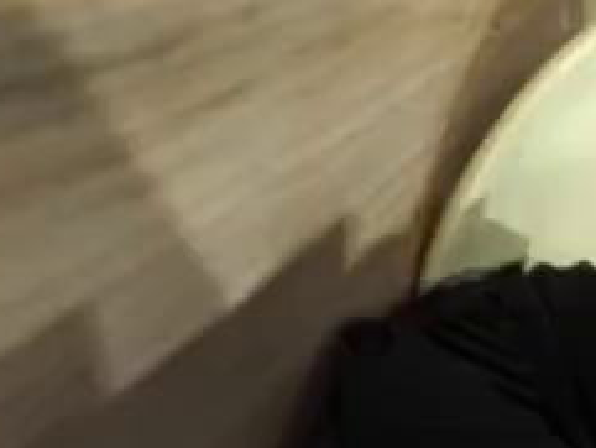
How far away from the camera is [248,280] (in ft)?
0.404

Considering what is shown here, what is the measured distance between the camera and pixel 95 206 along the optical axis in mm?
91

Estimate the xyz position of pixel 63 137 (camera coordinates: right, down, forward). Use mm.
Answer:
(-22, -8, 84)

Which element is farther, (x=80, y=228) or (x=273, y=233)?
(x=273, y=233)

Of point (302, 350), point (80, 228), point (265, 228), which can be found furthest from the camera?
point (302, 350)

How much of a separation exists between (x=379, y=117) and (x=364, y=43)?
0.016 meters

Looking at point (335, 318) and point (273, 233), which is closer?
point (273, 233)

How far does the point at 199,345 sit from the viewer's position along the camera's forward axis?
11.7cm

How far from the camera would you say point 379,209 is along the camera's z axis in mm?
156

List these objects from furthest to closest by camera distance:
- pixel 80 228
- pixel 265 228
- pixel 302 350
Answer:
pixel 302 350 → pixel 265 228 → pixel 80 228

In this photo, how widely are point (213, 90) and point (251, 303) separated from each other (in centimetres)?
3.5

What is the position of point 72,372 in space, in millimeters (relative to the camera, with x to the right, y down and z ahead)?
(-24, 16, 96)

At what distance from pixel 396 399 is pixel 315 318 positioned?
0.019m

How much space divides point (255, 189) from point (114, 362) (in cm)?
2.9

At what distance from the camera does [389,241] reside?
17.2 cm

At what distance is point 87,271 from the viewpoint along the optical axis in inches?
3.66

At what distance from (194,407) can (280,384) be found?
2.5 centimetres

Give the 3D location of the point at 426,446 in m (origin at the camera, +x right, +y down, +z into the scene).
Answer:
(0.018, 0.031, 0.127)

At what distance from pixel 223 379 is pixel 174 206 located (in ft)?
0.111

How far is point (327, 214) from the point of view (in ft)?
0.455

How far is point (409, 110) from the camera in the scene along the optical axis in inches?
6.09

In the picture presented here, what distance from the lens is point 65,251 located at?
89 millimetres

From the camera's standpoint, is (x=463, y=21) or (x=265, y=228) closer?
(x=265, y=228)
